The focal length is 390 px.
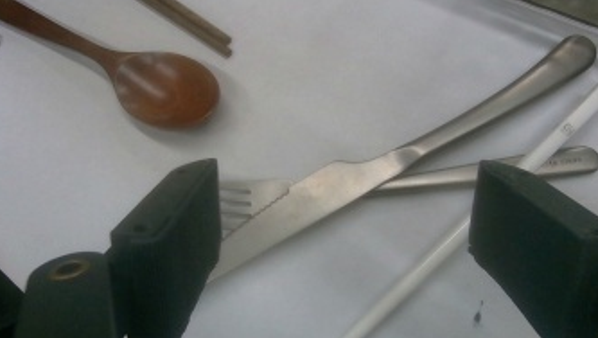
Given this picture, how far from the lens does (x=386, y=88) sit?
0.642ft

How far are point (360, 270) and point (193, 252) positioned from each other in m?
0.103

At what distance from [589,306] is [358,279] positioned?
0.106 metres

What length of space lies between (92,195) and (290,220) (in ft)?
0.338

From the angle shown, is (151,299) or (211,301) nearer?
(151,299)

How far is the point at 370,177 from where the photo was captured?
17.4cm

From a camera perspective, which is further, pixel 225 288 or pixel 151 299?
pixel 225 288

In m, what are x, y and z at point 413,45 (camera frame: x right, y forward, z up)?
(0.061, 0.202, 0.065)

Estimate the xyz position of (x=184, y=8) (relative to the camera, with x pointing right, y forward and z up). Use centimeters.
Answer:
(-6.7, 22.7, 9.4)

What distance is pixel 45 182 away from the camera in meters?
0.204

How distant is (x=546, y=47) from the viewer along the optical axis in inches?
7.53

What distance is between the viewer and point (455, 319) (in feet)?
0.519

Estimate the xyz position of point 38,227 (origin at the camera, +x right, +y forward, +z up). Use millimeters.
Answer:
(-128, 196, -29)

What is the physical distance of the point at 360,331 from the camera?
0.529 feet

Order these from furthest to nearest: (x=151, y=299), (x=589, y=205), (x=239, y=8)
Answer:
(x=239, y=8) > (x=589, y=205) > (x=151, y=299)

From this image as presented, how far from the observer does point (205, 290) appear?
17.6 cm

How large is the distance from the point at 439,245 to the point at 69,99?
0.208m

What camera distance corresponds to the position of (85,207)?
0.645ft

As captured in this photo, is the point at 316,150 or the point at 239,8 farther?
the point at 239,8

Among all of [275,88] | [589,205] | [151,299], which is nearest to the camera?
[151,299]

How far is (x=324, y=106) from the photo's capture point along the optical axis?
19.7 cm

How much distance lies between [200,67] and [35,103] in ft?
0.336

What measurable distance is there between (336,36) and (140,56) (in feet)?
0.339
